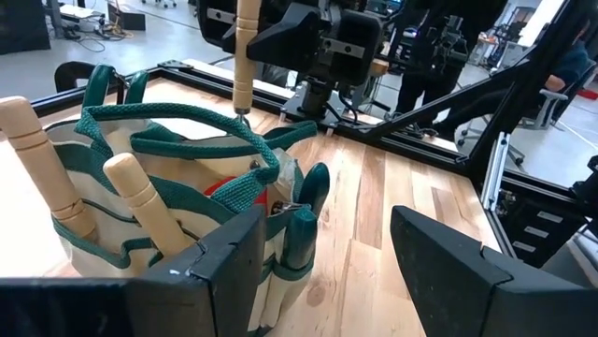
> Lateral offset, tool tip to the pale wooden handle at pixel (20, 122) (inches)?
For the fingers to line up with the pale wooden handle at pixel (20, 122), the hand should shift 5 inches to the left.
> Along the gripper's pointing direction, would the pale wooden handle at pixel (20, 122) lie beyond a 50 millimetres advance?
No
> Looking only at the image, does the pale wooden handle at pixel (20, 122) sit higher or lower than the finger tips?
In the image, the pale wooden handle at pixel (20, 122) appears higher than the finger tips.
